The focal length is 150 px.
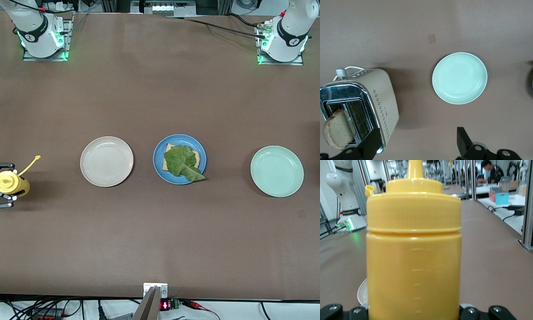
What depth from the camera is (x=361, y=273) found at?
53.6 centimetres

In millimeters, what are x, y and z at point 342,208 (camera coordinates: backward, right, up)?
(-1096, -606, 223)

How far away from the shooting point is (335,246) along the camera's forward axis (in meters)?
0.860

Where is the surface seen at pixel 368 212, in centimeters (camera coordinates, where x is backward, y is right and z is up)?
(-8.7, -3.3, 1.6)

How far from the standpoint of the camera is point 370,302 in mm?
92

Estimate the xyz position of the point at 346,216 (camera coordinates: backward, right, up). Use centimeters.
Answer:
(-108.8, -56.8, 16.8)

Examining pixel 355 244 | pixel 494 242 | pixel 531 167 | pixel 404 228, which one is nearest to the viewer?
pixel 404 228

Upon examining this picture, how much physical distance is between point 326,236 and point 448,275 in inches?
51.79

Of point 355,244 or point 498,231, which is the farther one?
point 355,244

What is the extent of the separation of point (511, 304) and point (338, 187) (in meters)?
1.115

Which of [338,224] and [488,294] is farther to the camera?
[338,224]

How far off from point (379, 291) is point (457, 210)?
0.063 metres

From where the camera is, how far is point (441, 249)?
0.263ft

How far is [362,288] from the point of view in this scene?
421mm

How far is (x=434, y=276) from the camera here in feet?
0.262

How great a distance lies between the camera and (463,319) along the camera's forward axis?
0.098 m

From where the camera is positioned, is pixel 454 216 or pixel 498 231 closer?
pixel 454 216

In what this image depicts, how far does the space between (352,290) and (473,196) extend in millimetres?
1519

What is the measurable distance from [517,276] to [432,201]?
417 mm

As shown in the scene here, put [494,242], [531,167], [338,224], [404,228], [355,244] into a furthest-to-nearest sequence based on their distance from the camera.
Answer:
[338,224] > [355,244] > [494,242] > [531,167] > [404,228]

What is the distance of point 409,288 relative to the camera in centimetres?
7.8

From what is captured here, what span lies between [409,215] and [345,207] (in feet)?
3.790

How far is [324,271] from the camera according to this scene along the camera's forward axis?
0.592 meters
